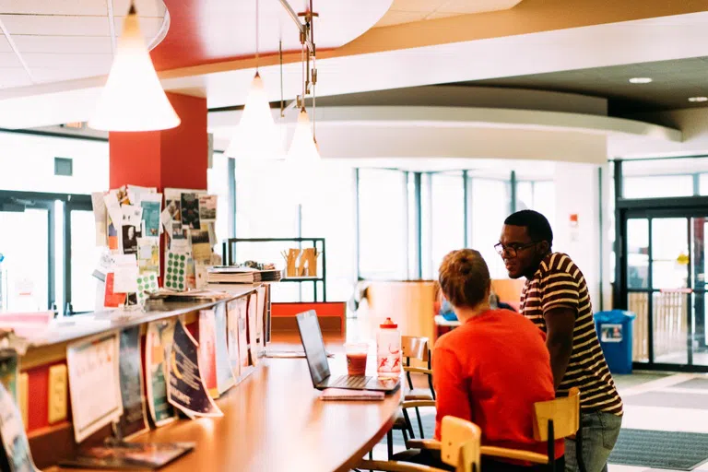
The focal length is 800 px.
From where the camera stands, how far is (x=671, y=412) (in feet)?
26.0

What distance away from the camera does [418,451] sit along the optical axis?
3076mm

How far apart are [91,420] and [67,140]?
765 cm

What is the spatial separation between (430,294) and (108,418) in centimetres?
780

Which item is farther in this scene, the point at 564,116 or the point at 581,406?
the point at 564,116

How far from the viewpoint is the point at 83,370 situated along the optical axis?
220 centimetres

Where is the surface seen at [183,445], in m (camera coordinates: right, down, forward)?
(-0.48, 0.59, 2.26)

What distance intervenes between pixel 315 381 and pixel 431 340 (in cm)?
687

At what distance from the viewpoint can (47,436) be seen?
81.3 inches

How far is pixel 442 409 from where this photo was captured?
257 centimetres

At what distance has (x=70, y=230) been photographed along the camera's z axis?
9.66 metres

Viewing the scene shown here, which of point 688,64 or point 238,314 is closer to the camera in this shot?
point 238,314

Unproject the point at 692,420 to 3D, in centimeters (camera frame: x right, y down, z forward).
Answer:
(319, 174, 754)

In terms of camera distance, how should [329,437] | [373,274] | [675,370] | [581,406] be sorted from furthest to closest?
[373,274], [675,370], [581,406], [329,437]

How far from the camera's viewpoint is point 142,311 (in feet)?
9.00

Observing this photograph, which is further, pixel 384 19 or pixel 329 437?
pixel 384 19

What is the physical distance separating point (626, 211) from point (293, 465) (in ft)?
32.2

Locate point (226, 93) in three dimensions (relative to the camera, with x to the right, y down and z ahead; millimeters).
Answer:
(-971, -1084, 6090)

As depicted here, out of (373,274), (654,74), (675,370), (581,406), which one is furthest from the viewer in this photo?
(373,274)

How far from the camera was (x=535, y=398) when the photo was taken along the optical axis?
2617 millimetres

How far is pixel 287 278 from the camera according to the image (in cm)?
616

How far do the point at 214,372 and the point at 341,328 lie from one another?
2.64 m

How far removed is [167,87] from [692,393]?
6.77m
